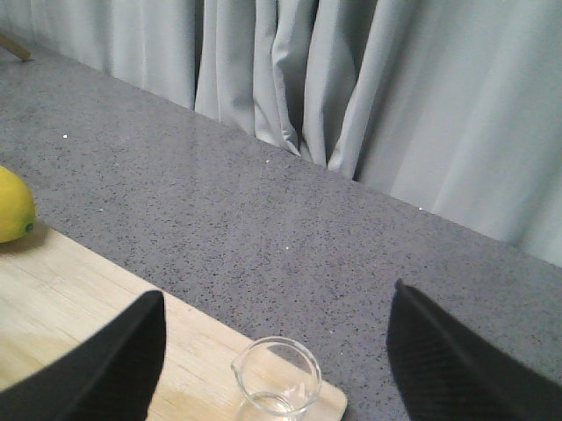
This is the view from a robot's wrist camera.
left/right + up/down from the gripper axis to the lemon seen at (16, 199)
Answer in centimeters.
Left by 21.4 cm / down by 5.1 cm

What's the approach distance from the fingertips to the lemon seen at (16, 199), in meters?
Roughly 0.233 m

